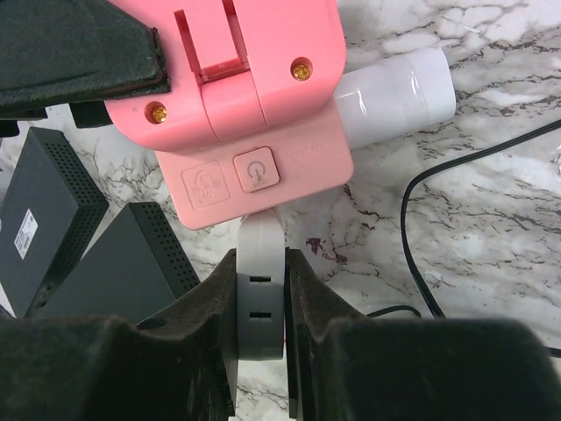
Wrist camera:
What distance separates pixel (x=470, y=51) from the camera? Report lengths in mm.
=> 148
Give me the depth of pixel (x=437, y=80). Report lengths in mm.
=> 133
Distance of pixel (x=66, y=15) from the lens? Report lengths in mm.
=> 77
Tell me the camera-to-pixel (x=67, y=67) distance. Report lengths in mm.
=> 79
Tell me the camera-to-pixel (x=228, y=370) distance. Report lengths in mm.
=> 101
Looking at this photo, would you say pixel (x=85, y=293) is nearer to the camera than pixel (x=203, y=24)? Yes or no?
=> No
